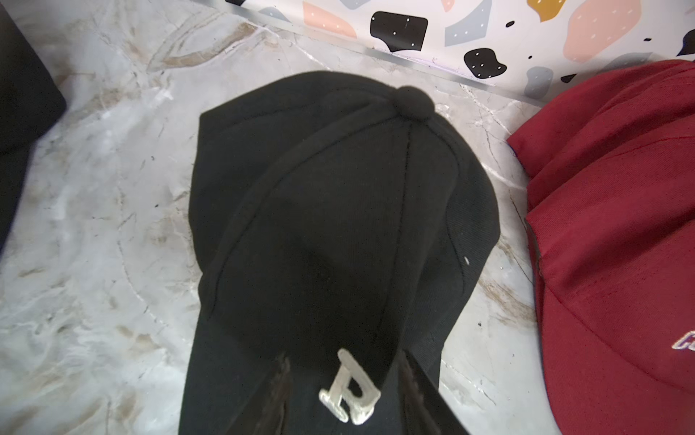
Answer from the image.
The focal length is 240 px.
Q: How deep is the red cap relative to the fingertips, in the gripper's pointing direction? Answer in a sentence.
A: Along the tool axis, the red cap sits beyond the tool tip by 112 millimetres.
Q: Where do I need to move, side to side and up and down, to be pointing at the red cap? Answer in a sentence.
A: Relative to where the gripper currently aims, the red cap lies 184 millimetres right and 56 millimetres up.
